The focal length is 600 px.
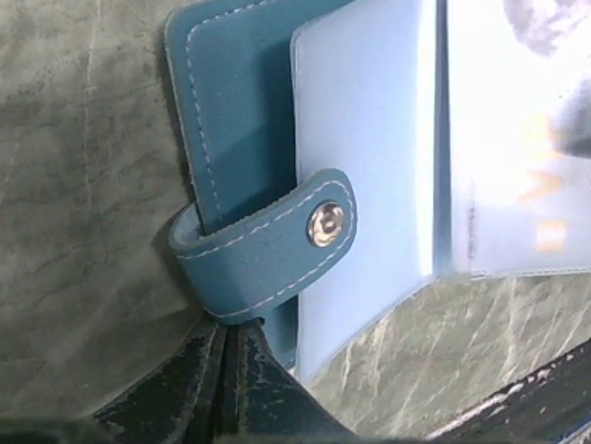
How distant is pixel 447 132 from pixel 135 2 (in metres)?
0.089

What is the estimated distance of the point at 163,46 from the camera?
4.61 inches

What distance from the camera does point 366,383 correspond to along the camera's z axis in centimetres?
20.2

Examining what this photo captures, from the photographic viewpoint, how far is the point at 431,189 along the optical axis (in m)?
0.171

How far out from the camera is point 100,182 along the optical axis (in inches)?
4.68

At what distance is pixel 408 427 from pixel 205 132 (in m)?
0.161

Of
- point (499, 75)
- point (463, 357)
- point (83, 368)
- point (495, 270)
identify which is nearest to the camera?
point (83, 368)

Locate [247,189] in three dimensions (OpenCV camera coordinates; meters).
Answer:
(-0.010, -0.007, 0.129)

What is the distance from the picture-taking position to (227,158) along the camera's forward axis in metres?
0.124

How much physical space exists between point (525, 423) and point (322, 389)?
16.0cm

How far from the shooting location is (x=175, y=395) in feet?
0.291

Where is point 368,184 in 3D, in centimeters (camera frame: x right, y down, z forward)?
(1.8, -0.9, 14.9)

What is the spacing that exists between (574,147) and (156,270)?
4.38 inches

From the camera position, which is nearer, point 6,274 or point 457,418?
point 6,274

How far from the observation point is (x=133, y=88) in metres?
0.116

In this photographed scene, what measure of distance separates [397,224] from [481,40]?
5.0 centimetres

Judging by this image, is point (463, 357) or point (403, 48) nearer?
point (403, 48)

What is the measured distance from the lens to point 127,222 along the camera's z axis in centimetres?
12.6

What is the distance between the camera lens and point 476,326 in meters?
0.234

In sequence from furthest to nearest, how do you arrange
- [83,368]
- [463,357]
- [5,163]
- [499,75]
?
[463,357] > [499,75] > [83,368] > [5,163]

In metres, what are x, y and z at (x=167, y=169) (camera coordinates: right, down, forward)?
(-0.027, -0.011, 0.127)

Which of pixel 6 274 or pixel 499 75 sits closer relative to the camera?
pixel 6 274

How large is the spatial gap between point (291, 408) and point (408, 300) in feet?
0.392
